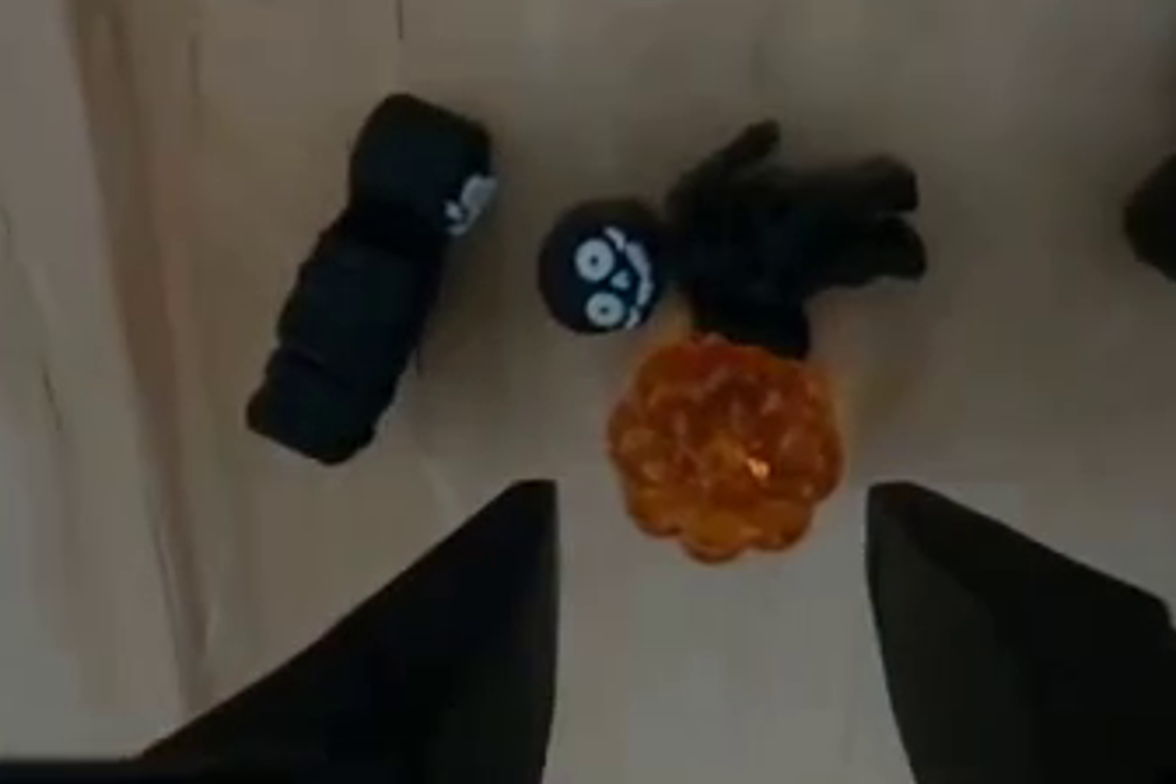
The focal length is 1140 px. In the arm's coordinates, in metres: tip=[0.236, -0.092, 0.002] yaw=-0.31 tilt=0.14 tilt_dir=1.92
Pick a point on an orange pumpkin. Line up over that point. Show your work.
Orange pumpkin: at (729, 442)
Spot straight below the gripper: (743, 541)
Error right in the picture ≈ -0.001 m
Error up in the picture ≈ 0.011 m
Picture right, in the arm's axes = (cos(yaw), sin(yaw)) = (cos(-0.31), sin(-0.31)) = (0.952, -0.305)
Picture up, in the arm's axes = (-sin(yaw), cos(yaw)) = (0.305, 0.952)
Move = error right × picture right + error up × picture up = -0.001 × (0.952, -0.305) + 0.011 × (0.305, 0.952) = (0.002, 0.011) m
New position = tip + move = (0.236, -0.092) + (0.002, 0.011) = (0.238, -0.081) m
Distance to move = √(0.002² + 0.011²) = 0.011 m
Lined up to begin with (within 0.02 m)? 0.011 < 0.02, so yes
